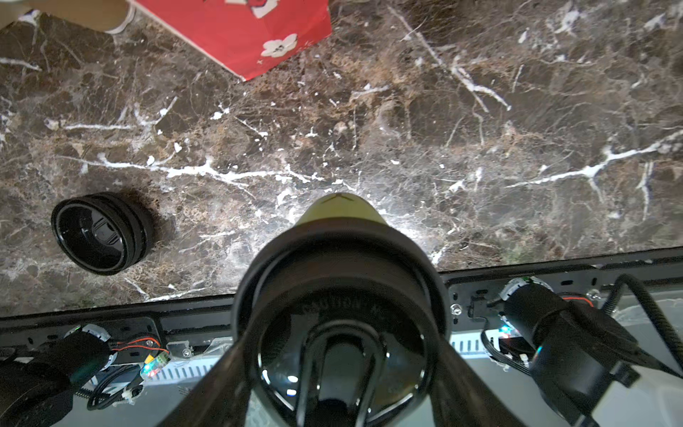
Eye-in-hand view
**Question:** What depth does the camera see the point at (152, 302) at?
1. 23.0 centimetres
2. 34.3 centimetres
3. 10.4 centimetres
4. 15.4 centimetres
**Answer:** 2

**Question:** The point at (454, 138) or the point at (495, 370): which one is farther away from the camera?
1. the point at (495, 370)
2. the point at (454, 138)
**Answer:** 1

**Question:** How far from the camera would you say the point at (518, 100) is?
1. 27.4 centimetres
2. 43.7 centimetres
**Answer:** 1

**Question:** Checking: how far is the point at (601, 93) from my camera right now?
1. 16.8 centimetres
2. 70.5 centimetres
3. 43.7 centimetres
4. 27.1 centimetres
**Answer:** 4

